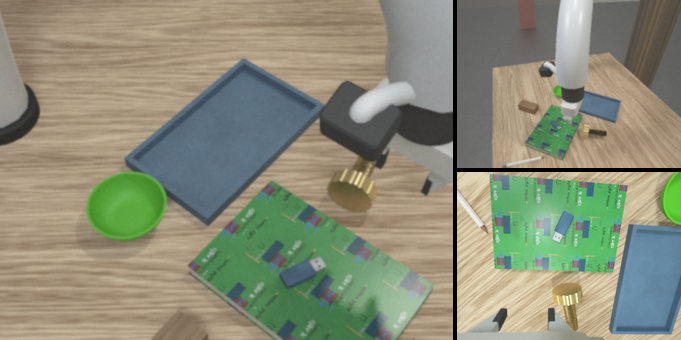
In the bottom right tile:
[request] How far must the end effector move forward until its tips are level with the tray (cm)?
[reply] I'd say 13.1 cm.
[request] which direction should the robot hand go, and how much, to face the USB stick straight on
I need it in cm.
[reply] 3.8 cm right and 7.9 cm up, roughly.
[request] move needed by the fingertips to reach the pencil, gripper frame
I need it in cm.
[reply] Shift 10.5 cm left, 11.8 cm up and 10.4 cm forward.
